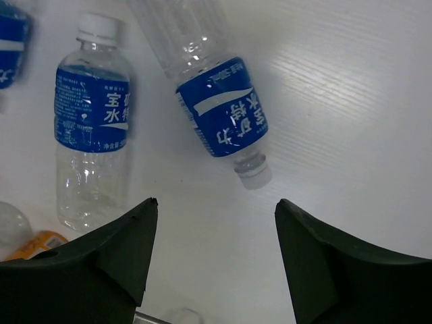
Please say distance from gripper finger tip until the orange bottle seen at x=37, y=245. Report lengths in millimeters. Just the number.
308
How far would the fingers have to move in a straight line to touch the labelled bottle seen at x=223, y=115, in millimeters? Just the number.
83
